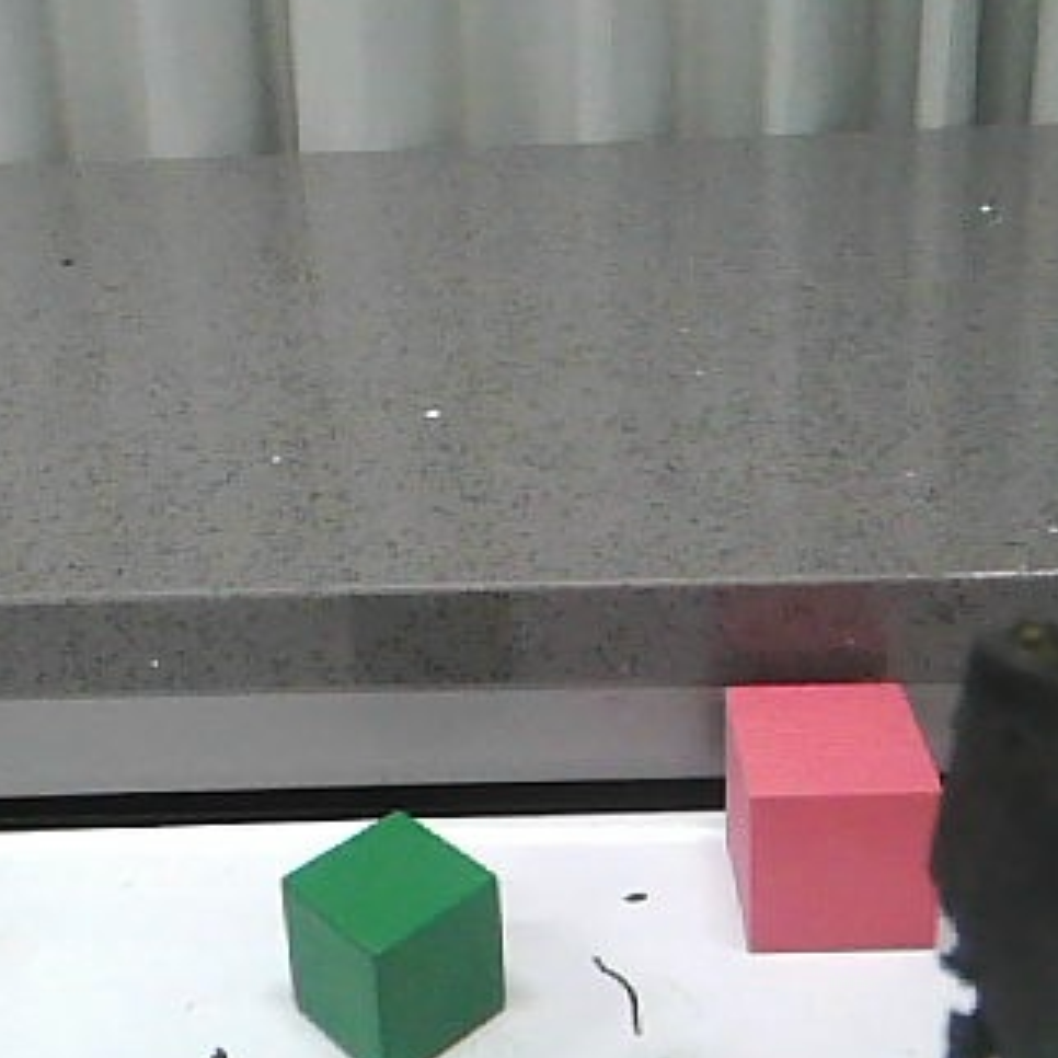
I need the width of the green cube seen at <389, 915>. ~7cm
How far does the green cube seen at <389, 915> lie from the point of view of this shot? ~47cm
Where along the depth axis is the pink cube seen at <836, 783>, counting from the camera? ~50cm
